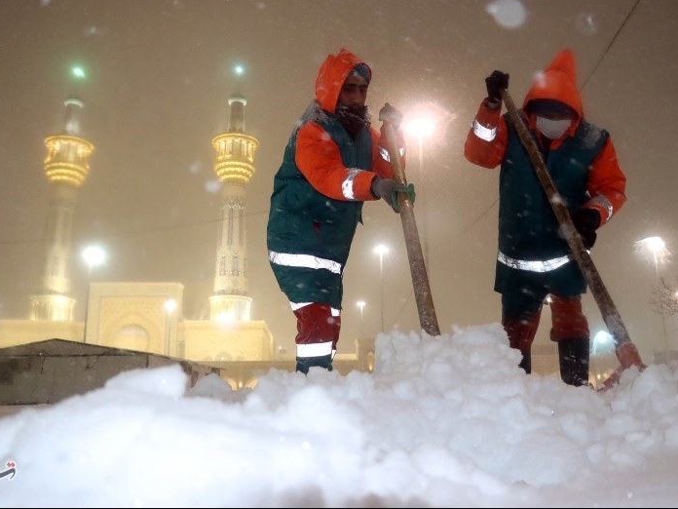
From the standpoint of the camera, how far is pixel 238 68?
203 feet

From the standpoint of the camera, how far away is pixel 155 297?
133ft

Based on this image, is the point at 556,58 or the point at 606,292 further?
the point at 556,58

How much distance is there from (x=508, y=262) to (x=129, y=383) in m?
2.82

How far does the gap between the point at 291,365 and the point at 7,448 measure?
32582mm

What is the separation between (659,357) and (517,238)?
2106cm

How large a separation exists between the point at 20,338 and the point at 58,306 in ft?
21.3

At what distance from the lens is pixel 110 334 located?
4013 cm

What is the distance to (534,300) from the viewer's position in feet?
11.8

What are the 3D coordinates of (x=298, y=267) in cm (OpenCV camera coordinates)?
(-25, 8, 328)

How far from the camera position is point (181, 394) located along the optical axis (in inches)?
64.6

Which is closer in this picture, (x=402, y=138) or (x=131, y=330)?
(x=402, y=138)

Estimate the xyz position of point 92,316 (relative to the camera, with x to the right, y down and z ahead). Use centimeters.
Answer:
(-1892, 474, 4093)

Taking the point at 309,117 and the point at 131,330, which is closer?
the point at 309,117

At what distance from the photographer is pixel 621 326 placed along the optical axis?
9.61 ft

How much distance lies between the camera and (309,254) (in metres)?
3.30

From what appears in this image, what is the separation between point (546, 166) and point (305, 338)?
204cm

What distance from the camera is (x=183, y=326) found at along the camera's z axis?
41.1 m

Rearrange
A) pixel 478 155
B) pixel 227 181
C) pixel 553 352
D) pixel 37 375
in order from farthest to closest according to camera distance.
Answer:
pixel 227 181
pixel 553 352
pixel 37 375
pixel 478 155

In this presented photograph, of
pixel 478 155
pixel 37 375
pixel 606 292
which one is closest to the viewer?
pixel 606 292

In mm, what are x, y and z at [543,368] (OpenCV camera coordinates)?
(13504, 7506, 34730)

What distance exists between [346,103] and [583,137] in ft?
5.35

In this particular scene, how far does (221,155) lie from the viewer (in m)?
50.7
